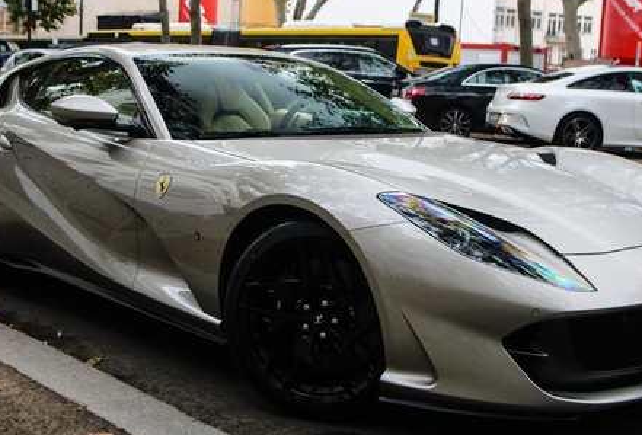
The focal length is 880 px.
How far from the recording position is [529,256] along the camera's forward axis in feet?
8.59

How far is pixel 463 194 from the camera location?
289 centimetres

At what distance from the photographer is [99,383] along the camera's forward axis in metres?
3.18

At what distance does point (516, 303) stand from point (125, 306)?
1.78 m

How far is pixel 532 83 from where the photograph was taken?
14407mm

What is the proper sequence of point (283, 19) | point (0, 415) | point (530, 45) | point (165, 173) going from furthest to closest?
1. point (283, 19)
2. point (530, 45)
3. point (165, 173)
4. point (0, 415)

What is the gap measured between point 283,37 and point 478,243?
2790cm

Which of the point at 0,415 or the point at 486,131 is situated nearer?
the point at 0,415

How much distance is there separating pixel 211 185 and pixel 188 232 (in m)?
0.20

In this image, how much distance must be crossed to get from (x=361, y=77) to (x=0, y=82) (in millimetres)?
15184

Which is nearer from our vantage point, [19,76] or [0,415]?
[0,415]

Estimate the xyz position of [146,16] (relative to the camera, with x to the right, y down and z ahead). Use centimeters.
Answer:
(-852, -981, 4281)

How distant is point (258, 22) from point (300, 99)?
196ft

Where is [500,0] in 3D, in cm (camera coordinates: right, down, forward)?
(1586, -1921, 7658)

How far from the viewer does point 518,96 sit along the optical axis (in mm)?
14300

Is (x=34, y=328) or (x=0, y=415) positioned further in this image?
(x=34, y=328)

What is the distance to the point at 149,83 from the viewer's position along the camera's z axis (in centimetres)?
381

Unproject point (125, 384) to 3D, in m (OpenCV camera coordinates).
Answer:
(-0.69, 0.59, 3.18)

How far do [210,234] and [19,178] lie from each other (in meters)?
1.48

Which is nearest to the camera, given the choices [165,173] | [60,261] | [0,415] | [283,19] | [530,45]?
[0,415]

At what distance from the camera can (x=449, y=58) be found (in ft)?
95.5

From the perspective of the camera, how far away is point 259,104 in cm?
383

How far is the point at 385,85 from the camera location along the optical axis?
1961 cm
